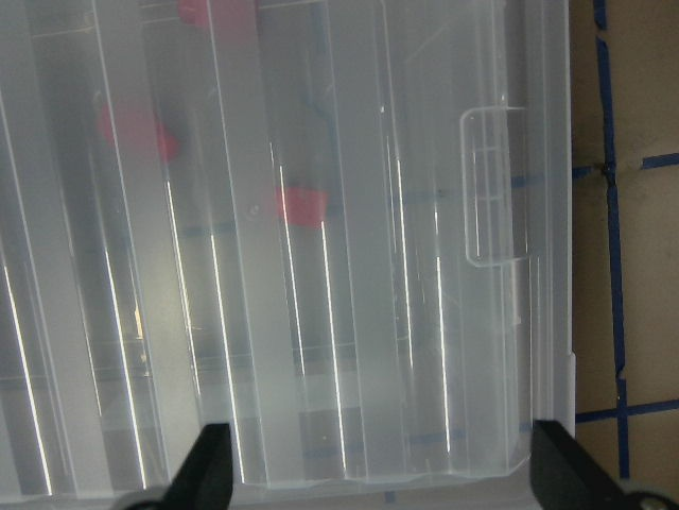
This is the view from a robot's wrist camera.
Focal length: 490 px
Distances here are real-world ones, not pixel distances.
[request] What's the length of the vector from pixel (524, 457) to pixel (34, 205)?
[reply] 33.0 cm.
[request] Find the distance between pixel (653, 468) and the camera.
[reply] 49.2 cm.
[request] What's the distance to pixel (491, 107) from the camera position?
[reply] 26.8 cm.
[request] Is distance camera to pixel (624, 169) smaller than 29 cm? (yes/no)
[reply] No.
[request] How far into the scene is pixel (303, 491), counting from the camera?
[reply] 30.7 cm.
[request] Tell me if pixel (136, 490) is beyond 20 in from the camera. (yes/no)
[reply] No.
